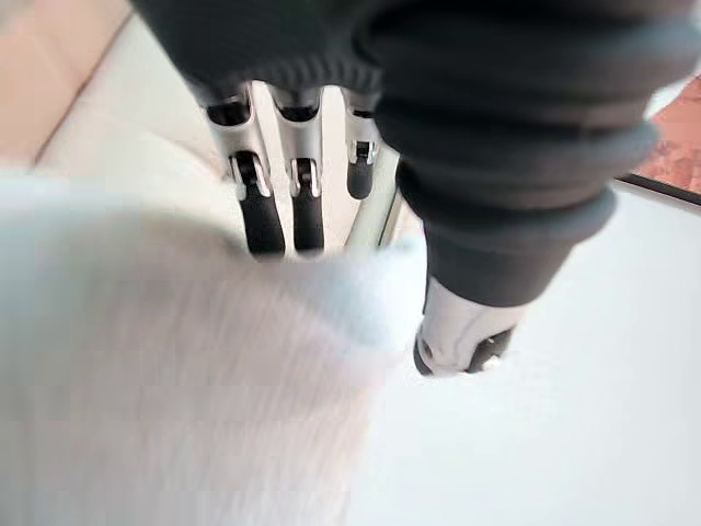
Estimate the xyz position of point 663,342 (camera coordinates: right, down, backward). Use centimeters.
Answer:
(54.1, 12.6, -58.2)

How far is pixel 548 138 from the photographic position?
0.161 ft

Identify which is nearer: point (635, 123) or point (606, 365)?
point (635, 123)

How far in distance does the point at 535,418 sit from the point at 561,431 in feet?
0.147

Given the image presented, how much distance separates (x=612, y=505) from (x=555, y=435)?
0.127 meters

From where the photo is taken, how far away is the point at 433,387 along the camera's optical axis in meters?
0.544

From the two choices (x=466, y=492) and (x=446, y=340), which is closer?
(x=446, y=340)

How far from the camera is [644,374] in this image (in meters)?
0.565

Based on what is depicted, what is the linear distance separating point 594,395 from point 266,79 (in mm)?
684

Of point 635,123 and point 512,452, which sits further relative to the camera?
point 512,452

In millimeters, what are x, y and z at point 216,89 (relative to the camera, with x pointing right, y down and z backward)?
(-32, -41, -75)

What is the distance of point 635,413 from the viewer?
54.5 centimetres

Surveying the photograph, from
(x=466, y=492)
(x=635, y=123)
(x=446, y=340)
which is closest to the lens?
(x=635, y=123)

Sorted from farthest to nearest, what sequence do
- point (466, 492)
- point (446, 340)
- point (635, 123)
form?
point (466, 492), point (446, 340), point (635, 123)

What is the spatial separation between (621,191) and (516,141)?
32.01 inches

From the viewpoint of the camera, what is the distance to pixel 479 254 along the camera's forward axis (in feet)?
0.228

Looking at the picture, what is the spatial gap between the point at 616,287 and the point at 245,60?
742 mm

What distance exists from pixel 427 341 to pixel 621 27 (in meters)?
0.078

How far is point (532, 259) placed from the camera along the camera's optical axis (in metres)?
0.066

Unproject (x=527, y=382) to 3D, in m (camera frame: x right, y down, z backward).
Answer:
(0.286, 0.188, -0.558)

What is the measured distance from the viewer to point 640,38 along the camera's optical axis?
40 mm

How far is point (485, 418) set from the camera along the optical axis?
0.540 m

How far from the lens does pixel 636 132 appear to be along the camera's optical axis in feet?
0.164
